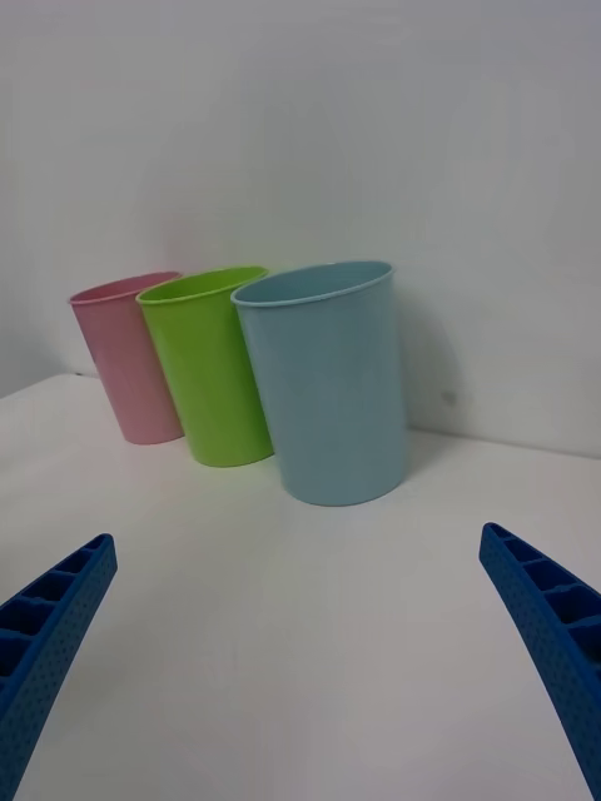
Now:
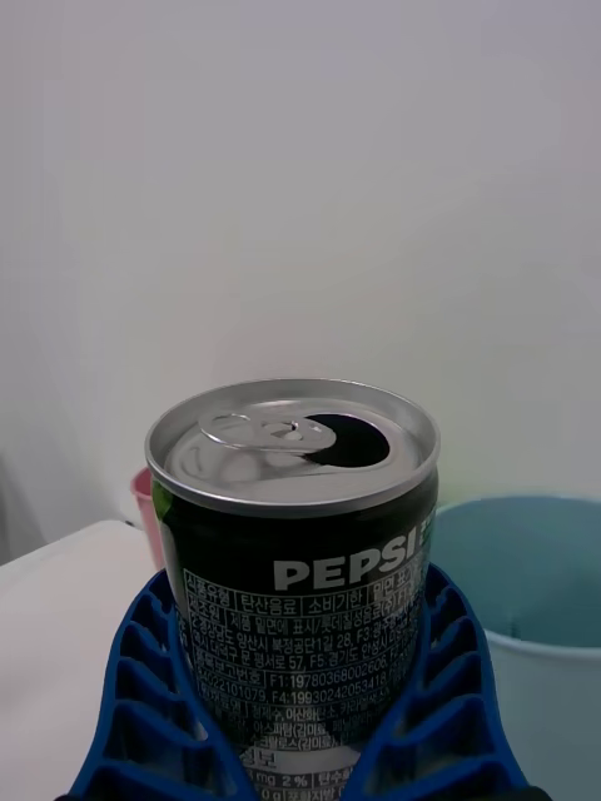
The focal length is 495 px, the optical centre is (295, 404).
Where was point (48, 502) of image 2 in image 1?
out of view
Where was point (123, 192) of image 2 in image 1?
[24, 61]
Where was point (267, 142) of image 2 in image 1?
[137, 12]
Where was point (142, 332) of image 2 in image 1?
[60, 196]
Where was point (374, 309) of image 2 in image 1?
[229, 152]
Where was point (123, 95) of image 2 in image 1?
out of view
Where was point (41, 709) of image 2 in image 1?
[17, 473]
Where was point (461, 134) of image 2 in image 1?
[268, 6]
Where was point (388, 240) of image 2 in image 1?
[232, 95]
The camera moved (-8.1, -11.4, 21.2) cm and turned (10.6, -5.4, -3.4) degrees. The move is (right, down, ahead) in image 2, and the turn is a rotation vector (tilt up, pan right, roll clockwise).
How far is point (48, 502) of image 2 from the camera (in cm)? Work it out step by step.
In image 1: out of view, so can't triangulate
Estimated depth ≈ 123.7 cm
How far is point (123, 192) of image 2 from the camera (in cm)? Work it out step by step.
In image 1: (24, 61)
Lens distortion: too large to triangulate
Estimated depth ≈ 67.4 cm
